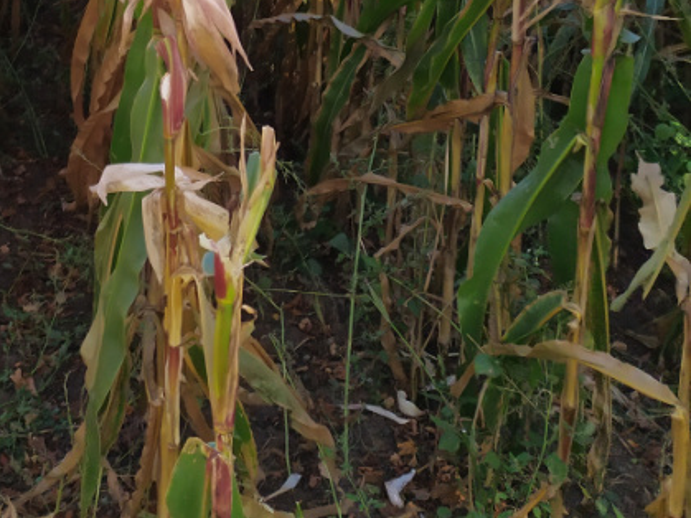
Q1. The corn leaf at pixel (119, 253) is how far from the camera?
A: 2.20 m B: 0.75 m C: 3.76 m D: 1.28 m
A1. A

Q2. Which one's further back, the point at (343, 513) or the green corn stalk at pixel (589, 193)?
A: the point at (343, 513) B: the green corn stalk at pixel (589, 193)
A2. A

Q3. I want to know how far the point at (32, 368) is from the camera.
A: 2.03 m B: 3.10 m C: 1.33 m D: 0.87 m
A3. B

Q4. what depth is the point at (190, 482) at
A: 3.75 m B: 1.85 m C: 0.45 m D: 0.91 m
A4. B

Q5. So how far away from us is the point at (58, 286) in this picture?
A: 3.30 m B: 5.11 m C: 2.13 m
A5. A

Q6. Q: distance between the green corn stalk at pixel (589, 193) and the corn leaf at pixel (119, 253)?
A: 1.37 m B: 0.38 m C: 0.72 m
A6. C

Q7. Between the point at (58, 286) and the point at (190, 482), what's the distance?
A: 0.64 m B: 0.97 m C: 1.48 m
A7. C

